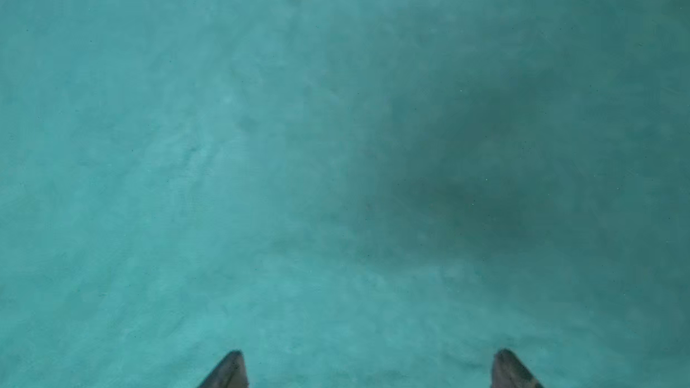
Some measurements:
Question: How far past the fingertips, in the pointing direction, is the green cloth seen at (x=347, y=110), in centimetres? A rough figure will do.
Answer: 9 cm.

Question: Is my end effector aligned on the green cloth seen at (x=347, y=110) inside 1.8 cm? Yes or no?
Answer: No.

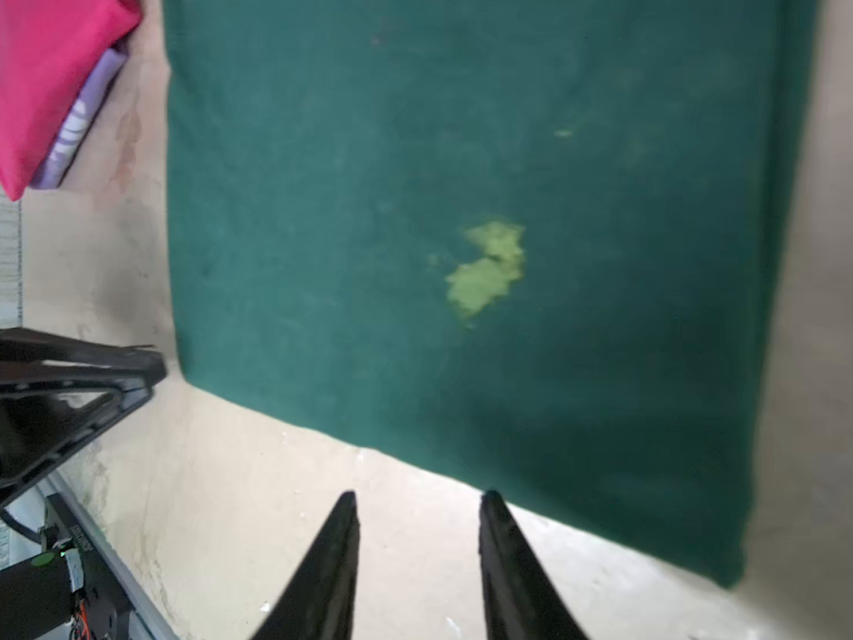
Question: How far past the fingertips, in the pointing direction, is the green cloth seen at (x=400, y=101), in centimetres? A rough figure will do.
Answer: 8 cm.

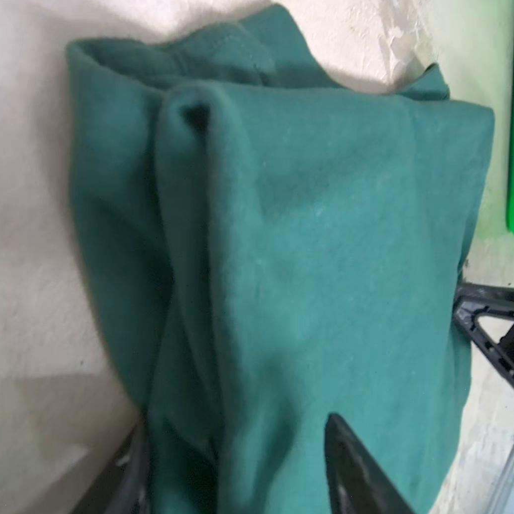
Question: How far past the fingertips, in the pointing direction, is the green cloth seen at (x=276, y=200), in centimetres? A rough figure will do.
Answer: 3 cm.

